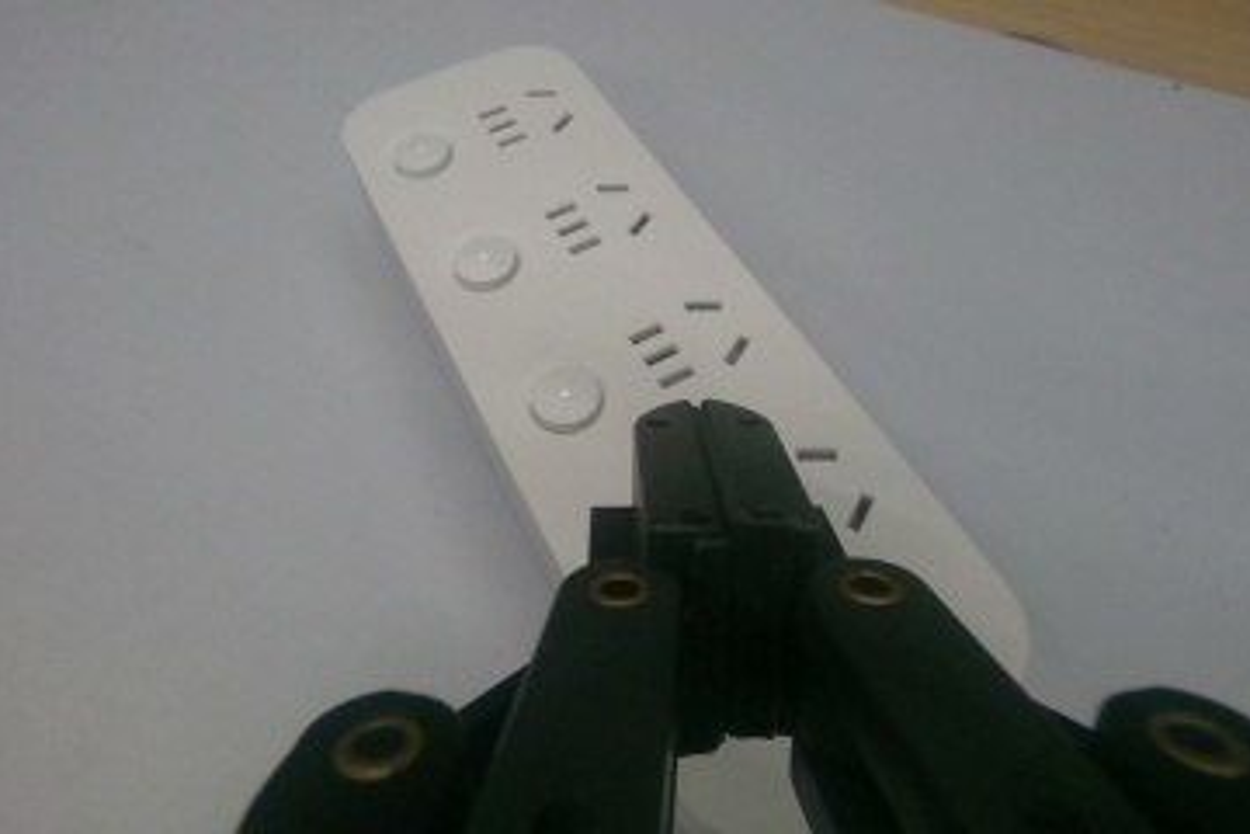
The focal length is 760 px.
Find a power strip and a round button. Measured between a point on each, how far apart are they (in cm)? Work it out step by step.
Power strip: at (602, 314), depth ≈ 16.7 cm
Round button: at (567, 390), depth ≈ 15.6 cm
Gap in the image plane ≈ 1.9 cm
Depth gap = 16.7 - 15.6 = 1.1 cm
Straight-line distance = sqrt(gap in the image plane^2 + depth gap^2) = sqrt(1.9^2 + 1.1^2) = 2.2 cm
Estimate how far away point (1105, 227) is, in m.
0.215
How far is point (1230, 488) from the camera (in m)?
0.173
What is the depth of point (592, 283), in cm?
17.2
